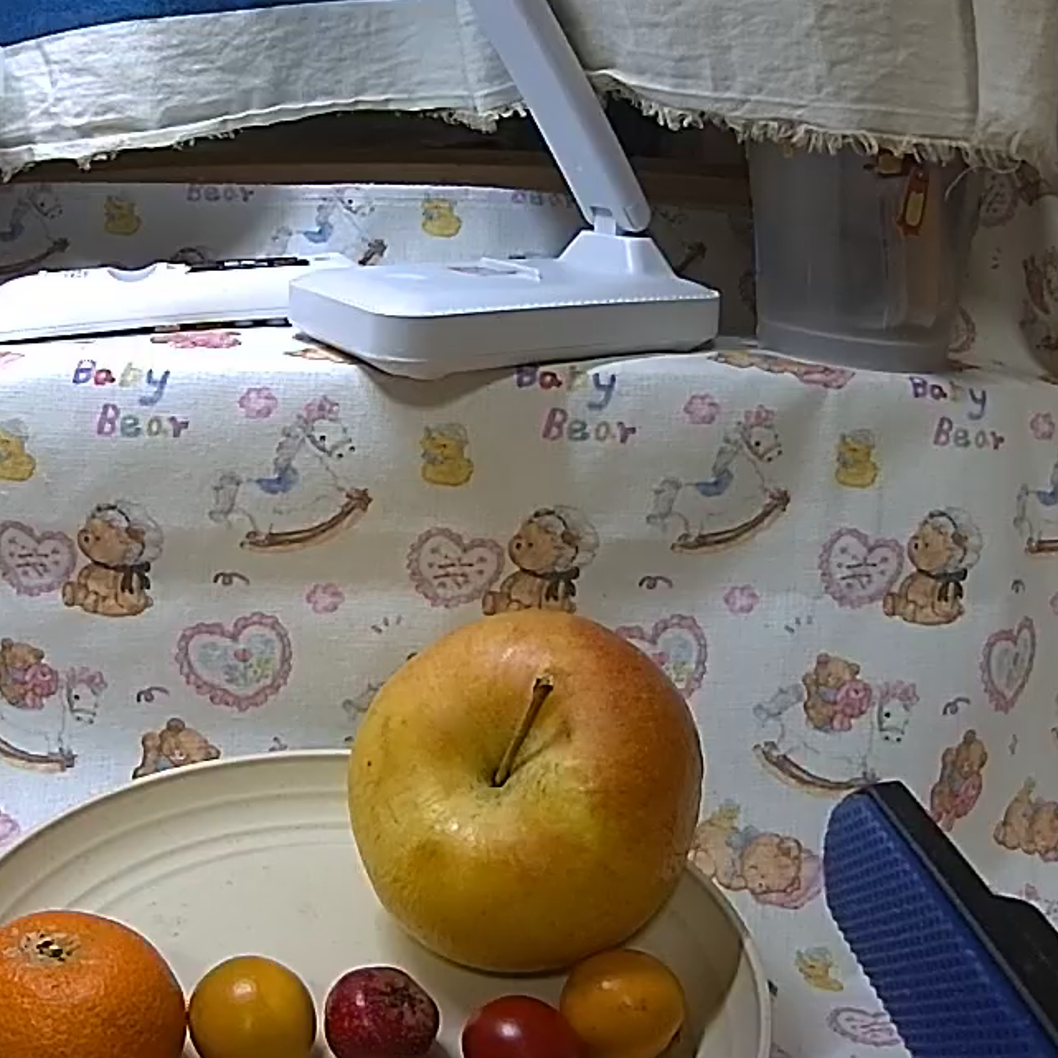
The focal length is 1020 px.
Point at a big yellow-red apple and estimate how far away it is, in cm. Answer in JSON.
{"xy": [522, 875], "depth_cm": 20.7}
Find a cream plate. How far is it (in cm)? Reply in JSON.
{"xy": [220, 860], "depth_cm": 28.4}
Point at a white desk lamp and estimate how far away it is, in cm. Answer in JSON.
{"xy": [614, 292], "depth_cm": 31.0}
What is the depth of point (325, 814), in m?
0.298
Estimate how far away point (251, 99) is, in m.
0.354
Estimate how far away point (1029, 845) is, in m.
0.310
